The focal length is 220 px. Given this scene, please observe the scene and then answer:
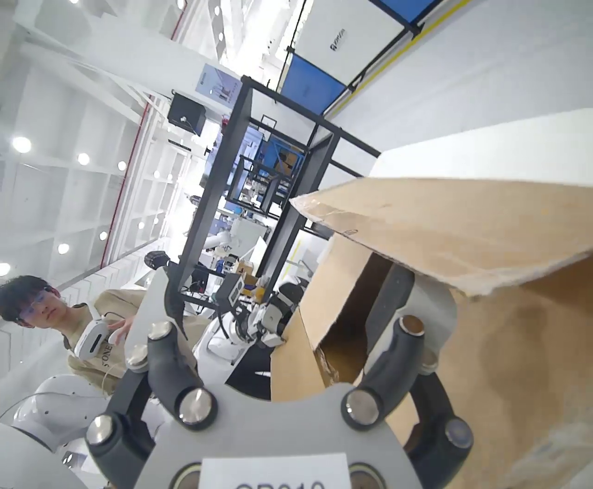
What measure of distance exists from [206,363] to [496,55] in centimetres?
204.1

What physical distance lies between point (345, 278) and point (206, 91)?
3918 millimetres

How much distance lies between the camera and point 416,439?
0.068 meters

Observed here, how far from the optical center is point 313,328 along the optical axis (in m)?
0.319

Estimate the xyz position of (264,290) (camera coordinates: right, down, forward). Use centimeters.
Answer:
(-10.0, 16.3, 86.9)

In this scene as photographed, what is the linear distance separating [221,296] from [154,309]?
1.129 feet

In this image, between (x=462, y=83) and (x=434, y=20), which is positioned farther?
(x=434, y=20)

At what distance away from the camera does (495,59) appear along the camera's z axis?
43.50 inches

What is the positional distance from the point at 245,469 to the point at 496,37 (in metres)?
2.121

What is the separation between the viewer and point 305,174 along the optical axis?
981mm

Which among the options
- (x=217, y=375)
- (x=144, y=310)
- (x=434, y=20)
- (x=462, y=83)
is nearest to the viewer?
(x=144, y=310)

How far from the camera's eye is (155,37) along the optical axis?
2.883 m

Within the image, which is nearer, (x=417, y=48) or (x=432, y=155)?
(x=432, y=155)

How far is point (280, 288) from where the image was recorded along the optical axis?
45.9 cm

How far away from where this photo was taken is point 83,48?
282.6 cm

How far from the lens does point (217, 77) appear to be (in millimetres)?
3093

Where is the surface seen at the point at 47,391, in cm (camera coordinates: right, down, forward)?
(-44.1, 25.5, 37.8)

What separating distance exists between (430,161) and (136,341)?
53.8 cm

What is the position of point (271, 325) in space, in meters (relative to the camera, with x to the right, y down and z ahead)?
(-0.037, 0.150, 0.438)

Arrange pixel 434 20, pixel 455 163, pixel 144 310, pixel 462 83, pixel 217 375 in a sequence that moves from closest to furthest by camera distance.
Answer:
pixel 144 310
pixel 455 163
pixel 217 375
pixel 462 83
pixel 434 20

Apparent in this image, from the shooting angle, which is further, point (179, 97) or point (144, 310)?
point (179, 97)

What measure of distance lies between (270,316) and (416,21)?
3045mm

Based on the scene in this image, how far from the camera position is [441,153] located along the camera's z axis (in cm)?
41.8
